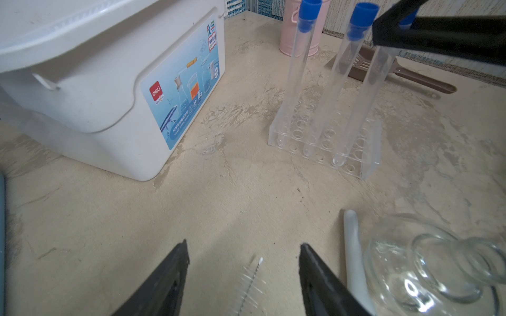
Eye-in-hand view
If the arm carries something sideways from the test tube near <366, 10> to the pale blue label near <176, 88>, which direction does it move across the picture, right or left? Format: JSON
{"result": "left"}
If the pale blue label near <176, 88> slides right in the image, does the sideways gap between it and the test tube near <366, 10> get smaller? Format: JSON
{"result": "yes"}
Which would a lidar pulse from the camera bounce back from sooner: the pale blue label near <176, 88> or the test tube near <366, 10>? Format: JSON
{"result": "the test tube"}
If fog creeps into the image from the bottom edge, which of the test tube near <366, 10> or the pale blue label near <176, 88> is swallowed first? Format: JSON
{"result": "the pale blue label"}
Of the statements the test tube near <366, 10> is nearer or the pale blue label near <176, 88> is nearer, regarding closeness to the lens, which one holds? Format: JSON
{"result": "the test tube is nearer"}
